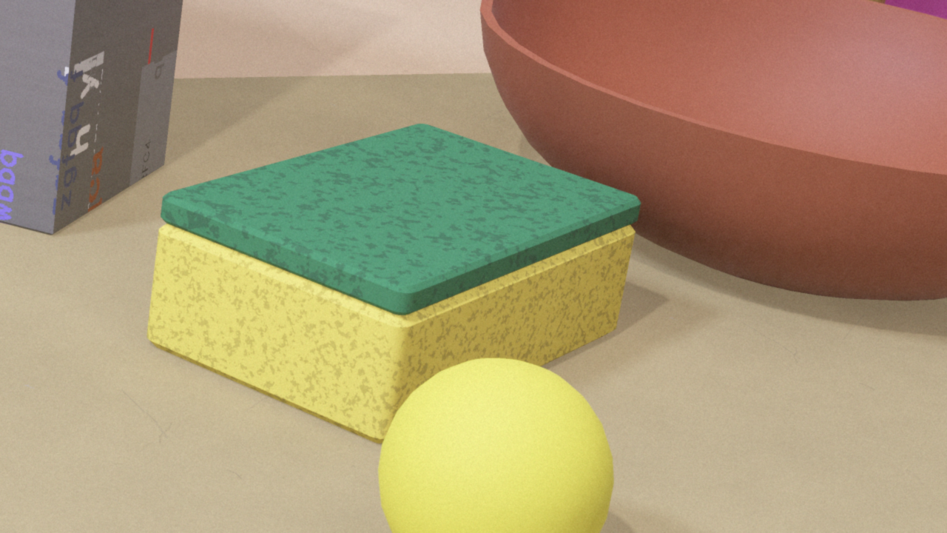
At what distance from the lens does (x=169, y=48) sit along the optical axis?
1.713ft

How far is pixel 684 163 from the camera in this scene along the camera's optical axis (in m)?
0.475

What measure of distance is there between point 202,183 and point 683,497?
11.7 cm

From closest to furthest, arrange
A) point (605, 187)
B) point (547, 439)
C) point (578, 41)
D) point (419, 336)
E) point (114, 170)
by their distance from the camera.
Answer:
point (547, 439) → point (419, 336) → point (605, 187) → point (114, 170) → point (578, 41)

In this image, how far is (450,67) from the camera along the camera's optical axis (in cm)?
68.0

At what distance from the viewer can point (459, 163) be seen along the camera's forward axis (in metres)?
0.470

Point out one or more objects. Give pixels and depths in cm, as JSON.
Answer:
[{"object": "sponge", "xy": [385, 270], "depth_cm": 39.8}]

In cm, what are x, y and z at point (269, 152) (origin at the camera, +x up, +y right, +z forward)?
(3.1, -5.5, 56.4)

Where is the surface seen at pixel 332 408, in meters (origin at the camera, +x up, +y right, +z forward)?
(-0.028, -0.027, 0.406)

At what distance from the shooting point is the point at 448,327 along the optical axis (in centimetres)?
40.9

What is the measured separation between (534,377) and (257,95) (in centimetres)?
28.7

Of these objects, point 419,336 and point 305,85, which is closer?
point 419,336

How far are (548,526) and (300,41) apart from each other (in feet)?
1.213

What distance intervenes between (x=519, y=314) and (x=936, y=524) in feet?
0.308

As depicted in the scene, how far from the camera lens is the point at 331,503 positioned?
0.378 m

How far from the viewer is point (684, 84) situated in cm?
62.1

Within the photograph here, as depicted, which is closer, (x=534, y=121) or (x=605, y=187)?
(x=605, y=187)

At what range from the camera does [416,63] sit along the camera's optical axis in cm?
67.8
